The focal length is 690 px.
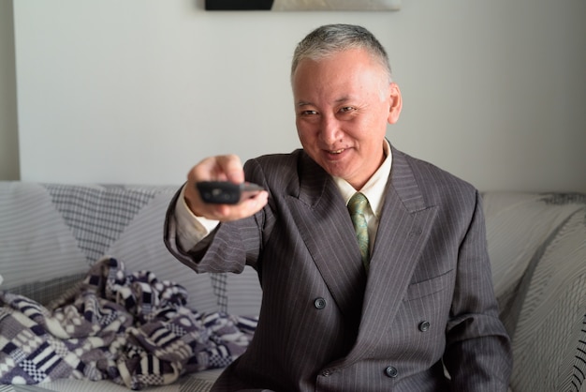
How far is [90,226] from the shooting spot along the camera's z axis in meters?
2.27

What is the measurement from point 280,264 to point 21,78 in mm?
1593

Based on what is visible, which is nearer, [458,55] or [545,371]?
[545,371]

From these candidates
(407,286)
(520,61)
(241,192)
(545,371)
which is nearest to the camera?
(241,192)

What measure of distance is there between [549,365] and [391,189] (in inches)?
25.9

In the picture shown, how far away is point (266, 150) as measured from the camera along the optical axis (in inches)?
93.8

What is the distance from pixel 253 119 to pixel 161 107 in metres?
0.33

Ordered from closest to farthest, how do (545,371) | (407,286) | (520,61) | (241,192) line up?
(241,192) → (407,286) → (545,371) → (520,61)

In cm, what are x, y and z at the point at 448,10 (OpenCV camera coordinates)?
(50, -59, 222)

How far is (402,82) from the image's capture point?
2273 millimetres

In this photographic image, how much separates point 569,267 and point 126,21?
63.5 inches

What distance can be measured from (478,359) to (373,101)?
0.54m

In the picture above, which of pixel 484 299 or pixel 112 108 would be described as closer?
pixel 484 299

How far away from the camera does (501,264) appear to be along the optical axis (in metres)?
2.03

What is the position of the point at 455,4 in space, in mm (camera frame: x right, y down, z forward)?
(519, -612, 2211)

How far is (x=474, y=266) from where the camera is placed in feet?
4.47

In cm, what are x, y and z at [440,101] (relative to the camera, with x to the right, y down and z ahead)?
(48, -31, 227)

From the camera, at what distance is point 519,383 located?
1.77m

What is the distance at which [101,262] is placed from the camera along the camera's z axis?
2189mm

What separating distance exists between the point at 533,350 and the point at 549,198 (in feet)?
1.89

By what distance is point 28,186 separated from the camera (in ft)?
7.70

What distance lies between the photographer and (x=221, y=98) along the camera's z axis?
237 centimetres

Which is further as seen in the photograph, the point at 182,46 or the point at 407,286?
the point at 182,46
